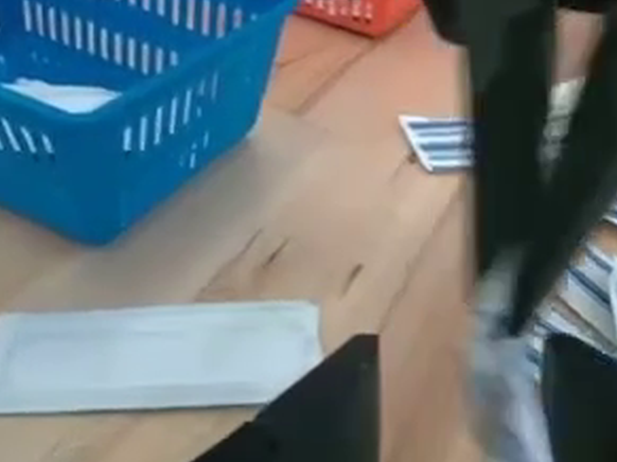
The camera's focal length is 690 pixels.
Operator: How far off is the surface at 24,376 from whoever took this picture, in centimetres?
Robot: 19.1 centimetres.
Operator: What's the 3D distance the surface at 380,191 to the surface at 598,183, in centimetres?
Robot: 16.5 centimetres.
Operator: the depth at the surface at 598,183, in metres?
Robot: 0.100 metres.
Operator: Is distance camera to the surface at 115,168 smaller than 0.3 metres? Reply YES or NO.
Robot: YES.
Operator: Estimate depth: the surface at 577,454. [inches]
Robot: 3.4 inches.
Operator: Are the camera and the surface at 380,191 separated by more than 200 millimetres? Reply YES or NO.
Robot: YES.
